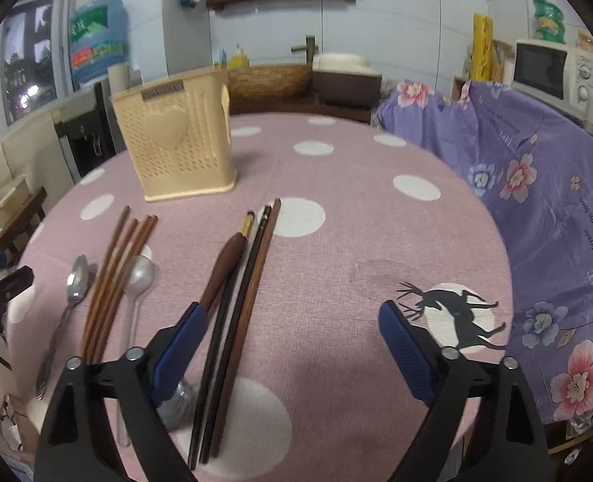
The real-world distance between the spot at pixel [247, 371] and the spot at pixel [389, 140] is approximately forty-eight centimetres.
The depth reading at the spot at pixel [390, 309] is ten centimetres.
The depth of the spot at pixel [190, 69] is eighty-four centimetres.
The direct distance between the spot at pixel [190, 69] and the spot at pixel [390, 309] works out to one hundred twenty-four centimetres.
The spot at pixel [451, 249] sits twenty-one centimetres from the camera.
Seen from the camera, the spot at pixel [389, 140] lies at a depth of forty-five centimetres.
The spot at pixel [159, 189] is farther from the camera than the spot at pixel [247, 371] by fourteen centimetres.
